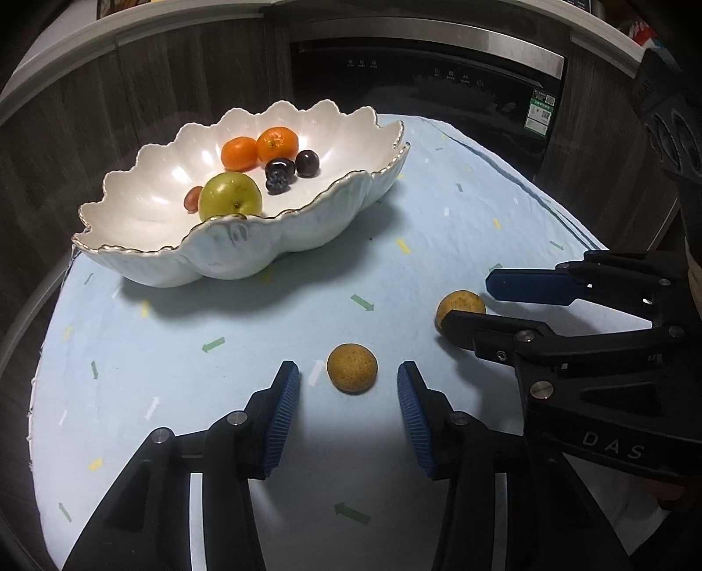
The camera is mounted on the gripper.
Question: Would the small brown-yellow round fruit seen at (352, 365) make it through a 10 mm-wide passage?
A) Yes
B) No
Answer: B

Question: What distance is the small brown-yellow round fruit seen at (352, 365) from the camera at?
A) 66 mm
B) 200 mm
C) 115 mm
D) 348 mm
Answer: C

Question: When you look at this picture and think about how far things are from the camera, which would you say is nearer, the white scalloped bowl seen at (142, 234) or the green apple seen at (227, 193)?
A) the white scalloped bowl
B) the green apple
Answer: B

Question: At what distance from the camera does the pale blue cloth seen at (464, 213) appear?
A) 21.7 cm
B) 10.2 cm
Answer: A

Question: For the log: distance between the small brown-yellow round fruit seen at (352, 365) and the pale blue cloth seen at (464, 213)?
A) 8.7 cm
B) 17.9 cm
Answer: B

